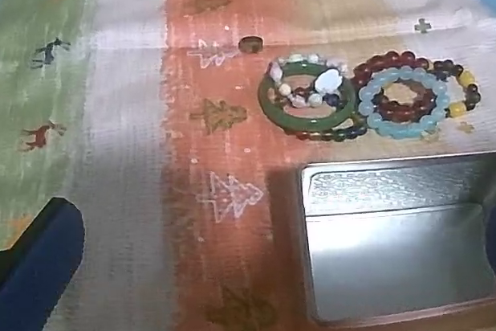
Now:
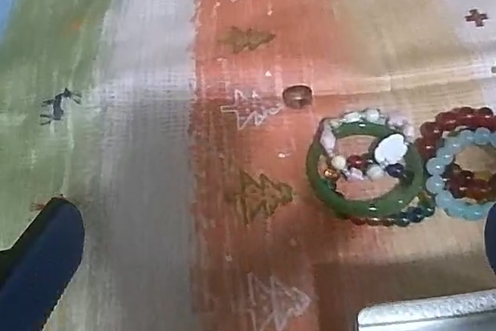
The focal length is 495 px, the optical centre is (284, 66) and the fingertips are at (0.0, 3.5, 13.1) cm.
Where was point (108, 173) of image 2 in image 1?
[91, 105]
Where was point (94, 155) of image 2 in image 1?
[78, 91]
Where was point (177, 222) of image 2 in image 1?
[150, 136]
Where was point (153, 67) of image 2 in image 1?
[130, 23]
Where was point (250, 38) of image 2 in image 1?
[211, 3]
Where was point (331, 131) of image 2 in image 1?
[279, 68]
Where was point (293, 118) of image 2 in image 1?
[247, 60]
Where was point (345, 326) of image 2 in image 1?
[294, 215]
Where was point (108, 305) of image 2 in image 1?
[88, 205]
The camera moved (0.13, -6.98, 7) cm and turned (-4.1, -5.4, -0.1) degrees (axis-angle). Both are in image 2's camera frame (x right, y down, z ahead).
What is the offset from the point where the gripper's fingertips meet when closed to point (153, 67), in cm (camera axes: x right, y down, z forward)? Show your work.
In image 1: (130, 23)
Lens distortion: small
Without the rotation = (130, 23) rotated by (4.1, 5.4, 0.1) degrees = (179, -12)
Disparity in y = -12 - 67 = -79 px
Pixels from centre = -12 - 66 = -78 px
Depth = (focal length * move down - pixels from centre * move ahead) / disparity = (495 * (-6.98) - (-78) * 7) / (-79) = (-3455.1 - (-546)) / (-79) = -2909.1 / (-79) = 36.8 cm
Right of the camera ~ -10.0 cm
Down from the camera ~ 0.1 cm
From the fingertips = (right, down, depth) - fingertips = (-10.0, 0.1, 36.8) - (0.0, 3.5, 13.1) = (-10.0, -3.4, 23.7) cm
Between the fingers? no
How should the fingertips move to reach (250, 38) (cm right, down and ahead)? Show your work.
In image 1: (211, 3)
Lens distortion: small
Without the rotation = (211, 3) rotated by (4.1, 5.4, 0.1) degrees = (258, -33)
Disparity in y = -33 - 38 = -71 px
Pixels from centre = -33 - 66 = -99 px
Depth = (focal length * move down - pixels from centre * move ahead) / disparity = (495 * (-6.98) - (-99) * 7) / (-71) = (-3455.1 - (-693)) / (-71) = -2762.1 / (-71) = 38.9 cm
Right of the camera = (x - centre x) * depth / focal length = (250 - 284) * 38.9 / 495 = -2.7 cm
Down from the camera = (y - centre y) * depth / focal length = (38 - 66) * 38.9 / 495 = -2.2 cm
From the fingertips = (right, down, depth) - fingertips = (-2.7, -2.2, 38.9) - (0.0, 3.5, 13.1) = (-2.7, -5.7, 25.8) cm
Between the fingers? no
